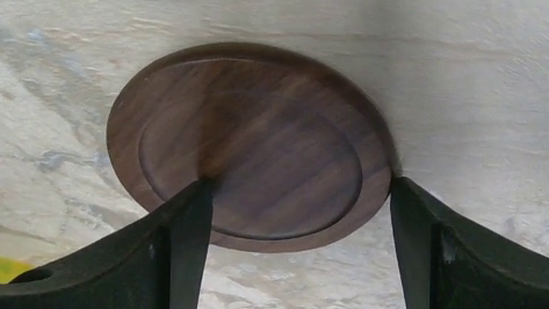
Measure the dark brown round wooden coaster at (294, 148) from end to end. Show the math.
True size ~ 8.7 cm
Edge pixels: (110, 112), (389, 182)
Apparent size = sqrt((389 - 110)**2 + (182 - 112)**2) = 288 px
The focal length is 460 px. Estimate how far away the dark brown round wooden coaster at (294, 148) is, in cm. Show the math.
Depth = focal length * true size / apparent size = 460 * 8.7 / 288 = 13.9 cm
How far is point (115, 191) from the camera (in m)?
0.17
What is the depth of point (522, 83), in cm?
12.1
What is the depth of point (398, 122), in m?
0.13
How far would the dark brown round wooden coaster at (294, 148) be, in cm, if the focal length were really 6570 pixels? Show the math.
Depth = focal length * true size / apparent size = 6570 * 8.7 / 288 = 198.5 cm
